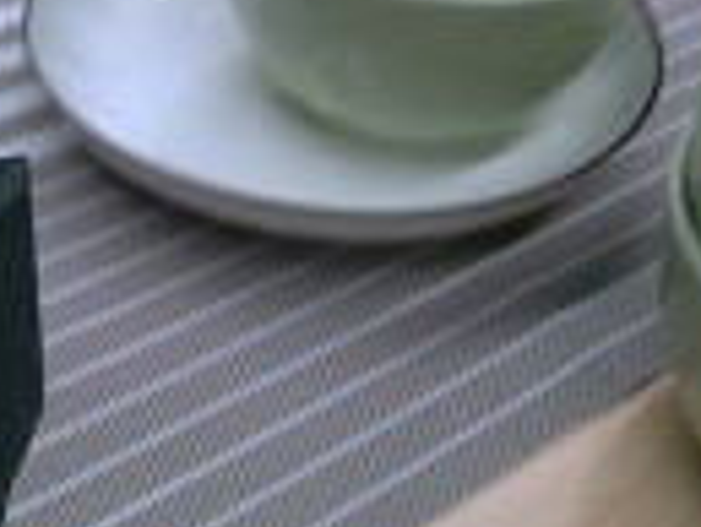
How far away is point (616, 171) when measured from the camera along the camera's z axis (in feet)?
1.135

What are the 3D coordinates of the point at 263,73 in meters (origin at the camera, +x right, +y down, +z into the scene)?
(-0.027, -0.058, 0.355)

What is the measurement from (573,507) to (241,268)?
0.330 feet

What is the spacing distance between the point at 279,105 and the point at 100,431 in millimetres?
122

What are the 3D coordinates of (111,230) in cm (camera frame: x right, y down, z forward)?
(-6.3, -0.9, 30.8)

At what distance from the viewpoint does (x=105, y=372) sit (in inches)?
10.77

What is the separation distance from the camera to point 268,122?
337 millimetres

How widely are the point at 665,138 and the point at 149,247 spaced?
16.0 cm

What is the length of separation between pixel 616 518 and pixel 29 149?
0.185m

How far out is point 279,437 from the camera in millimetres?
265

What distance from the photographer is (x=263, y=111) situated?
34.1 cm

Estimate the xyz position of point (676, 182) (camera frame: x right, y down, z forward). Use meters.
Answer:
(0.065, -0.017, 0.240)

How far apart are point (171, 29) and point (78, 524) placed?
6.86 inches

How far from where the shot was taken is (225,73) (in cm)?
35.3

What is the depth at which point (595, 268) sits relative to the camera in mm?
316

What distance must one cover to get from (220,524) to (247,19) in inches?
5.37

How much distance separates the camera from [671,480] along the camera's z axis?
0.268m

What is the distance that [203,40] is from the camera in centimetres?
36.3
